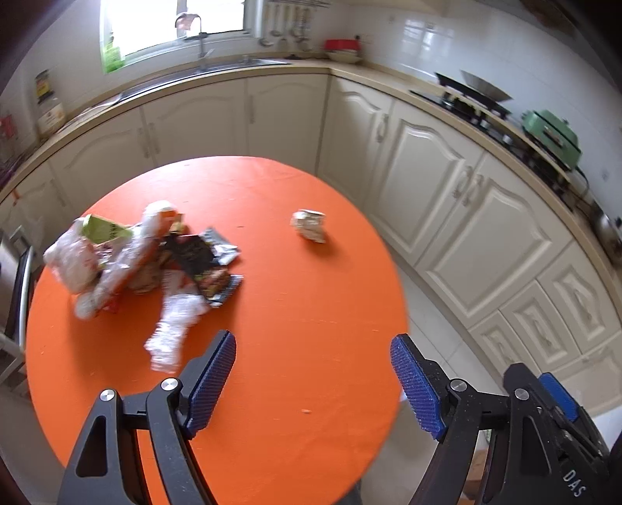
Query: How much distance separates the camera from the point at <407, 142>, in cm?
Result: Roughly 79.4cm
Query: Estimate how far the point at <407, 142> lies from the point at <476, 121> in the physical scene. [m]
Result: Roughly 0.313m
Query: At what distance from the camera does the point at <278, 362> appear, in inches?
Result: Roughly 8.6in
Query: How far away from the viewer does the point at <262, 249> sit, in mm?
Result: Roughly 290mm
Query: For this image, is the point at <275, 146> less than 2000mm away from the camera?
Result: Yes
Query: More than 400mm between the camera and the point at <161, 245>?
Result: No
